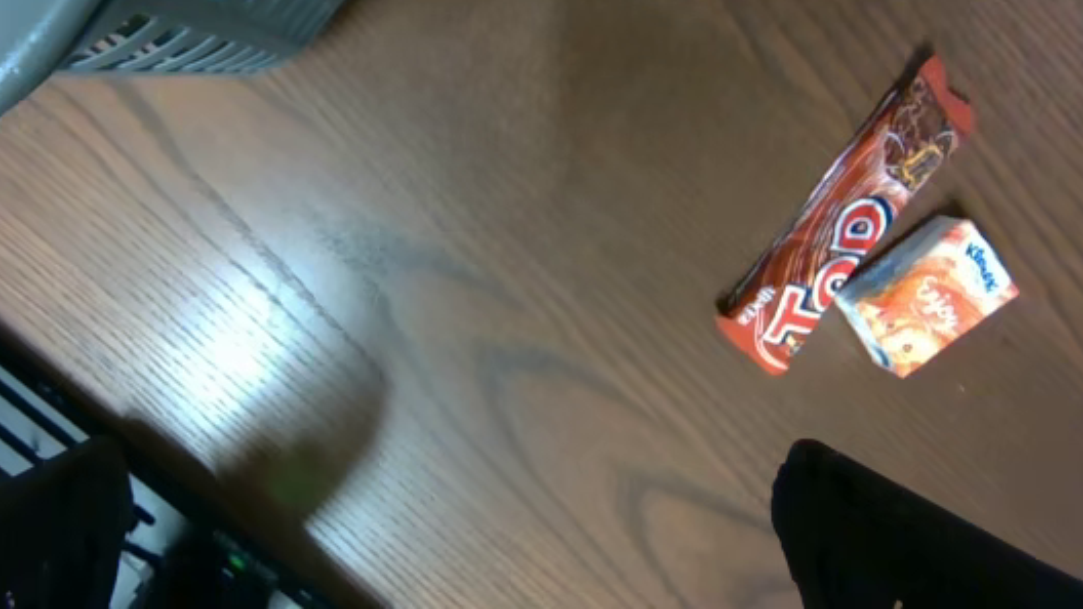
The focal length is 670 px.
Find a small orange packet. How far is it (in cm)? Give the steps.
Position in the image: (917, 300)
Edge pixels: (861, 340), (990, 246)
Size in the image = sqrt((990 - 861)**2 + (340 - 246)**2) = 160 px
Real size ~ 7.8 cm
Depth = focal length * real size / size in the image = 670 * 7.8 / 160 = 32.7 cm
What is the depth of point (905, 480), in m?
0.380
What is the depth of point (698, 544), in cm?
38.6
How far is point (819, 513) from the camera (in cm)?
8.4
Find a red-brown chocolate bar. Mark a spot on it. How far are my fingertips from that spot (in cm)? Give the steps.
Where the fingertips would meet: pixel (443, 477), depth ~ 9.5 cm
Red-brown chocolate bar: pixel (917, 128), depth ~ 33.5 cm
Ahead = object depth - fingertip depth = 33.5 - 9.5 = 24.0 cm
Right of the fingertips ~ 23.9 cm
Down from the fingertips ~ -9.1 cm
Total distance = sqrt(ahead**2 + right**2 + down**2) = sqrt(24.0**2 + 23.9**2 + (-9.1)**2) = 35.1 cm
